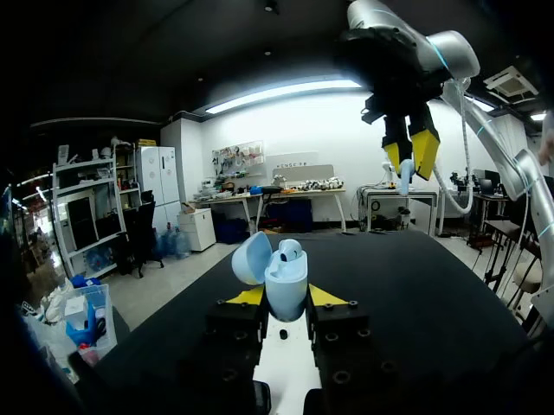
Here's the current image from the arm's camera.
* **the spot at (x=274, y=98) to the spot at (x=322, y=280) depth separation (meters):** 2.52
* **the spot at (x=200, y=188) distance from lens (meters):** 3.48
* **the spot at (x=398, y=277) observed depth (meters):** 0.33
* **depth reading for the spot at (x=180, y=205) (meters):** 3.11
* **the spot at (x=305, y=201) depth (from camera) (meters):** 2.91
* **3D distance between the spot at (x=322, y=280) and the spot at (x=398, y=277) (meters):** 0.17
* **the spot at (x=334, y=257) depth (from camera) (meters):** 0.48
